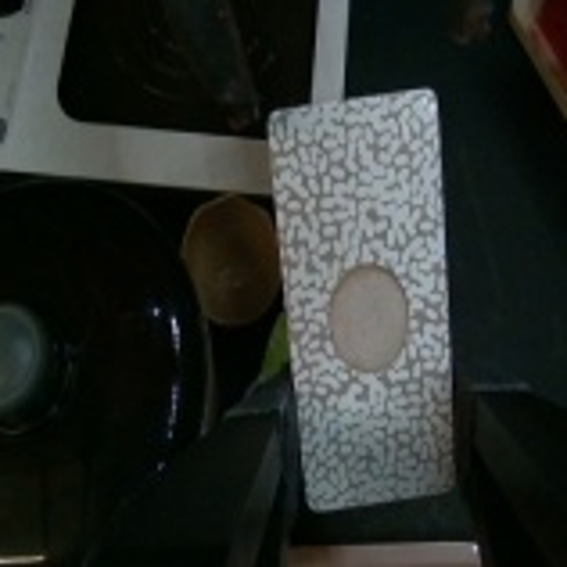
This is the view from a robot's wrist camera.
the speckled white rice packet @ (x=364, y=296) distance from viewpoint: 5 inches
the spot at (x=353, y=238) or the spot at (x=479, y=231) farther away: the spot at (x=479, y=231)
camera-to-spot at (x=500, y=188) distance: 11 inches
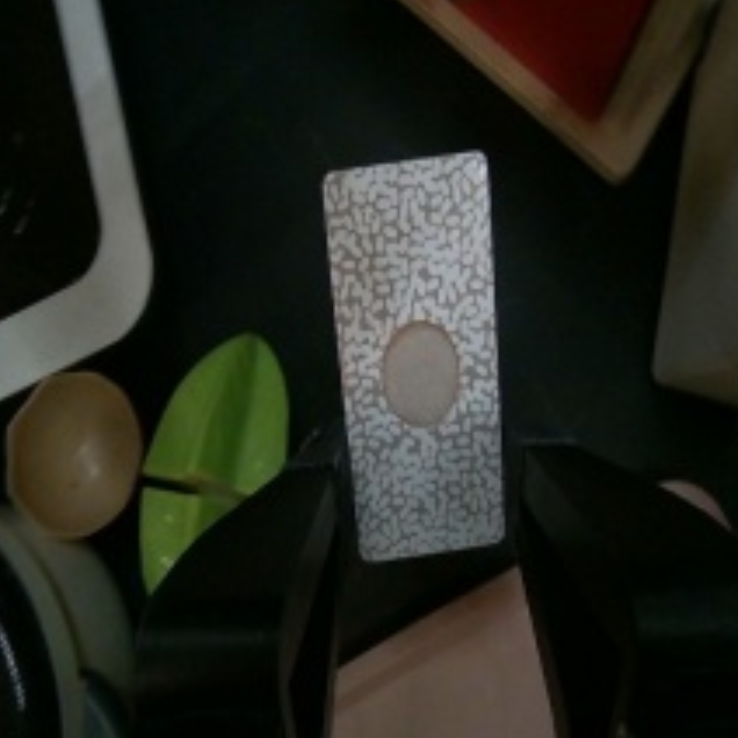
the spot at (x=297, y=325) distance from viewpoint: 8 inches
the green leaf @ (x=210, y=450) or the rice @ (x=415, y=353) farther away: the green leaf
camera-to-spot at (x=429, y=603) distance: 8 inches
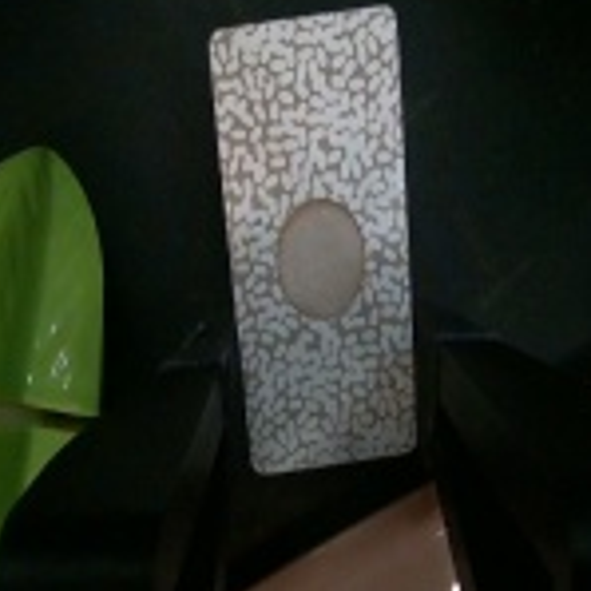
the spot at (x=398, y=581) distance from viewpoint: 6 inches
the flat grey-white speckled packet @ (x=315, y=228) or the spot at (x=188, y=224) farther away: the spot at (x=188, y=224)
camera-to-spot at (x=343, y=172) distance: 5 inches
